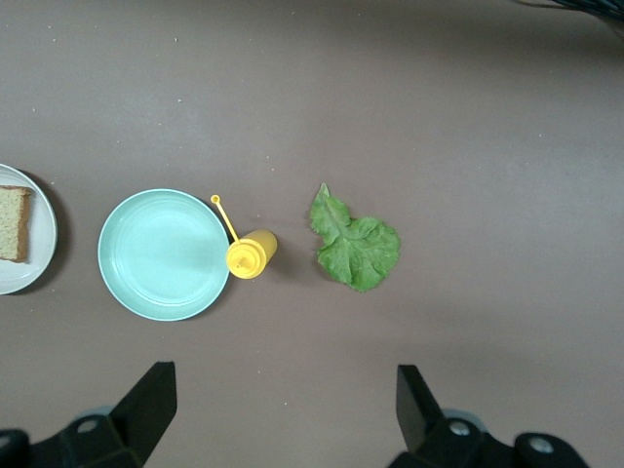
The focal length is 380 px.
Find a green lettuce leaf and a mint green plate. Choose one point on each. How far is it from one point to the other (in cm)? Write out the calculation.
Green lettuce leaf: at (358, 253), depth ≈ 56.9 cm
Mint green plate: at (163, 244), depth ≈ 57.3 cm
Offset in the image plane ≈ 29.6 cm
Depth offset = 57.3 − 56.9 = 0.4 cm
Distance = √(offset in the image plane² + depth offset²) = √(29.6² + 0.4²) = 29.6 cm
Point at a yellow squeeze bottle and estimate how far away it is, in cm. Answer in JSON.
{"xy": [248, 255], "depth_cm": 42.9}
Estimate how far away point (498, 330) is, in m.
0.59
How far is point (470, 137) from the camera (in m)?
0.57
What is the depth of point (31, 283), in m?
0.57
